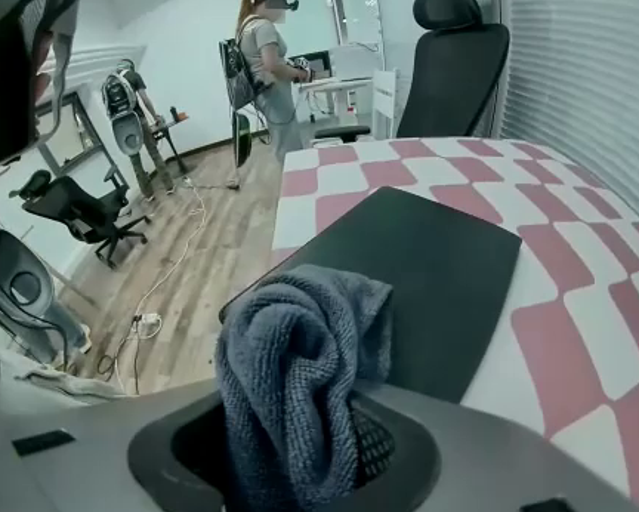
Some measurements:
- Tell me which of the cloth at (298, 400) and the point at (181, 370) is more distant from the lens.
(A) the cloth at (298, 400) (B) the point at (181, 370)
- B
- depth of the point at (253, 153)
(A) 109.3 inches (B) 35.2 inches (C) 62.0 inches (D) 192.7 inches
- A
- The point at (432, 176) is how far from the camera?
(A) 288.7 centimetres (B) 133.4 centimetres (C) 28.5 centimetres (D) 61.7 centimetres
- C
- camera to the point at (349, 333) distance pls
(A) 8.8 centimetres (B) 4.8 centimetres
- A
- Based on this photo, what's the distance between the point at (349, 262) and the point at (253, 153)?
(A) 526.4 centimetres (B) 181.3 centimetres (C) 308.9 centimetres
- C
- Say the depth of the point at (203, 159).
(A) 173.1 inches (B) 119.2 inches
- B
